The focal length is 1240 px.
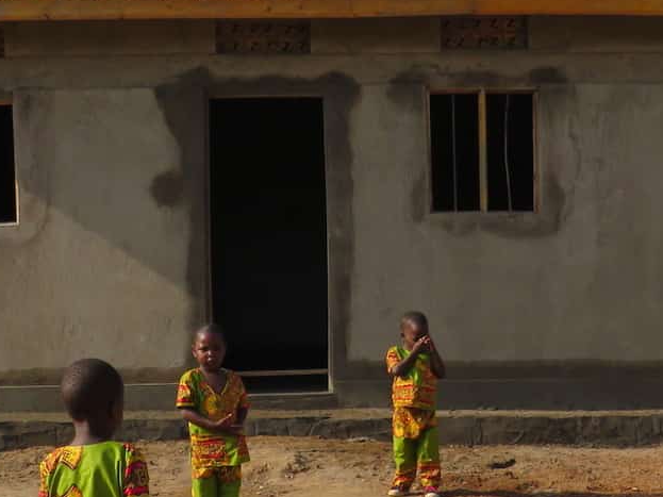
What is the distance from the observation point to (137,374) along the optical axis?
935 cm

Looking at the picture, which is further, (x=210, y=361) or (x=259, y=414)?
(x=259, y=414)

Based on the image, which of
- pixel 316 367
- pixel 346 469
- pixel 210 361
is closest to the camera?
pixel 210 361

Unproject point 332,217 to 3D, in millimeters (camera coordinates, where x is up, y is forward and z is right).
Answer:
(222, 9337, 8)

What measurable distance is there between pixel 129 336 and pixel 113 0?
243 cm

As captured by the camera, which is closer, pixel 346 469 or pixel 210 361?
pixel 210 361

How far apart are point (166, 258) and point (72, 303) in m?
0.79

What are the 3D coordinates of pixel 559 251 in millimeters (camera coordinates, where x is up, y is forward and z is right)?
(-31, 9324, 1703)

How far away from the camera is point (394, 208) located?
30.6ft

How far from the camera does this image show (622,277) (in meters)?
9.32

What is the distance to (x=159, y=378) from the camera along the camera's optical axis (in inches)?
368

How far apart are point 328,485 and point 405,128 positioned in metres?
2.95

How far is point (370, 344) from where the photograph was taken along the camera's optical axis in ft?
30.6

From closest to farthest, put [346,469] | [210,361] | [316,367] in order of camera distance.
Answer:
1. [210,361]
2. [346,469]
3. [316,367]

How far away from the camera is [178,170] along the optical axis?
30.6 ft

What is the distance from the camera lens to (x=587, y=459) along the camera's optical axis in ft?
28.1

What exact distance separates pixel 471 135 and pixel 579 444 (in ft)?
8.06

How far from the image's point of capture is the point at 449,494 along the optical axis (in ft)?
24.3

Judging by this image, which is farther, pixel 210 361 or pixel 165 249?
pixel 165 249

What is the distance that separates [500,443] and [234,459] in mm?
3523

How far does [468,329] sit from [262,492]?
7.77 feet

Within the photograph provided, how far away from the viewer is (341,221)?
933 cm

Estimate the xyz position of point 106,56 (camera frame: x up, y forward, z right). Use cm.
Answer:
(140, 937, -166)
